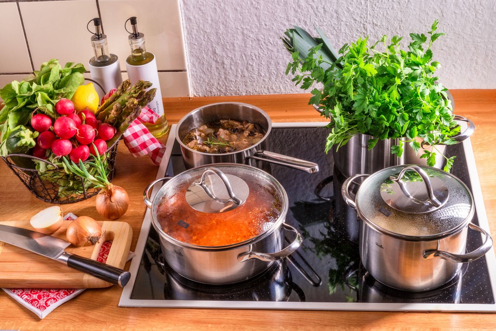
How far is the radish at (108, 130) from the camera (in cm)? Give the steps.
Edge pixels: (97, 131), (116, 131)
Physical span ≈ 4.1 cm
Span in the image = 116 - 97 = 19 px
Focal length ≈ 480 px
Depth = focal length * physical span / span in the image = 480 * 4.1 / 19 = 103.6 cm
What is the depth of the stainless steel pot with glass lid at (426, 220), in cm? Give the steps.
Edge pixels: (359, 238), (492, 238)
Physical span ≈ 22.5 cm
Span in the image = 492 - 359 = 133 px
Depth = focal length * physical span / span in the image = 480 * 22.5 / 133 = 81.2 cm
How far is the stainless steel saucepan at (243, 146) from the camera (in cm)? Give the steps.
Edge pixels: (182, 158), (317, 164)
Physical span ≈ 32.1 cm
Span in the image = sqrt((317 - 182)^2 + (164 - 158)^2) = 135 px
Depth = focal length * physical span / span in the image = 480 * 32.1 / 135 = 114.1 cm
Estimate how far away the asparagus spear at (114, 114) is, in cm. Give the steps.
Edge pixels: (120, 104), (109, 123)
Physical span ≈ 4.8 cm
Span in the image = sqrt((120 - 109)^2 + (123 - 104)^2) = 22 px
Depth = focal length * physical span / span in the image = 480 * 4.8 / 22 = 104.7 cm
